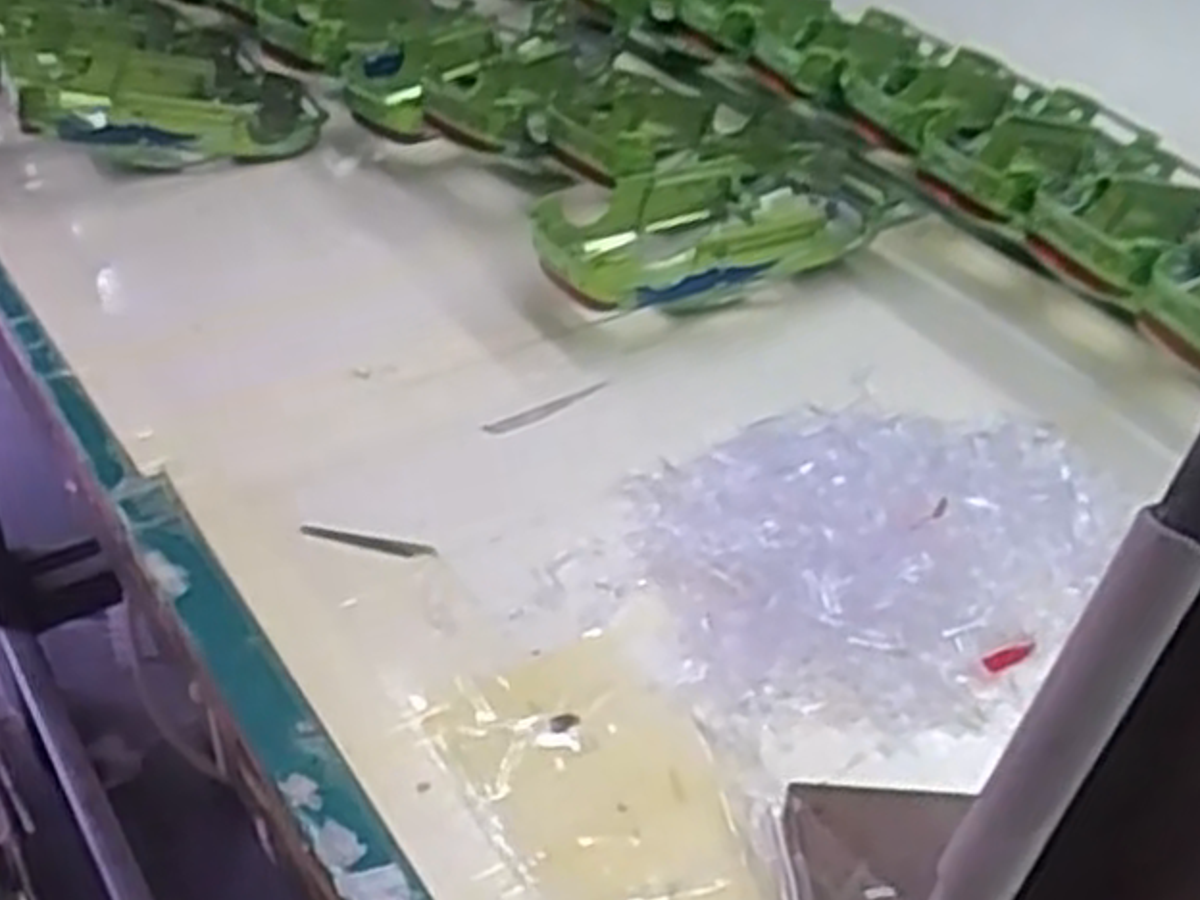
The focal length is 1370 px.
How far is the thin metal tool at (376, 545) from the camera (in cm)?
40.4
